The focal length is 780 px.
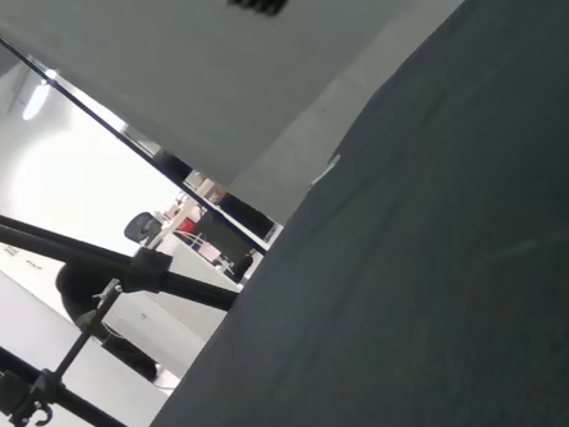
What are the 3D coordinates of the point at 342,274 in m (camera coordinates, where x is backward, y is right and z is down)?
(-0.407, 0.030, 0.032)

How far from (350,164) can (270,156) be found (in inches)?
64.30

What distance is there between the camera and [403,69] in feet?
2.58

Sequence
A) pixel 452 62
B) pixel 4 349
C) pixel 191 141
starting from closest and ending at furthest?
1. pixel 452 62
2. pixel 4 349
3. pixel 191 141

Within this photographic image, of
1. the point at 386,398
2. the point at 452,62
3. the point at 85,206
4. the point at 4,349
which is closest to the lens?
the point at 386,398

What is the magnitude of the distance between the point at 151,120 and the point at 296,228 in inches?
66.05

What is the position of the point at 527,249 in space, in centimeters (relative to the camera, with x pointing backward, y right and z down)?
(-23.5, 7.4, 1.1)

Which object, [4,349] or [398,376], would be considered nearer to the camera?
[398,376]

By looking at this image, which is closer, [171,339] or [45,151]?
[171,339]

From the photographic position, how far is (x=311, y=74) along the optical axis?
2.01 m

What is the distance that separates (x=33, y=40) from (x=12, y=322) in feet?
2.74

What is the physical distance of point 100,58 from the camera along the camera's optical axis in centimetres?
211.4

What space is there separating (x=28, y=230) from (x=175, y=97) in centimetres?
149.8

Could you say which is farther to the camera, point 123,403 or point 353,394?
point 123,403

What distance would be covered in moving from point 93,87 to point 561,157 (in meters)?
2.06

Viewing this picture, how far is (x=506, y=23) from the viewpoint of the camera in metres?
0.51

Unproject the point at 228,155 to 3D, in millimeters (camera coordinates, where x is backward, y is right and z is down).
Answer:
(-2305, -165, -171)

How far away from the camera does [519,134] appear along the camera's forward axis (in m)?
0.32

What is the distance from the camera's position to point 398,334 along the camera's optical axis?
0.907 ft

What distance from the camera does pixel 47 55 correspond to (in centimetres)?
214.9

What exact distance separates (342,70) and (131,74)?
1.894ft

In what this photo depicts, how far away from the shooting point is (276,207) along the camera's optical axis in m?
2.43

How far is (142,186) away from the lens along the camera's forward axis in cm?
667.6
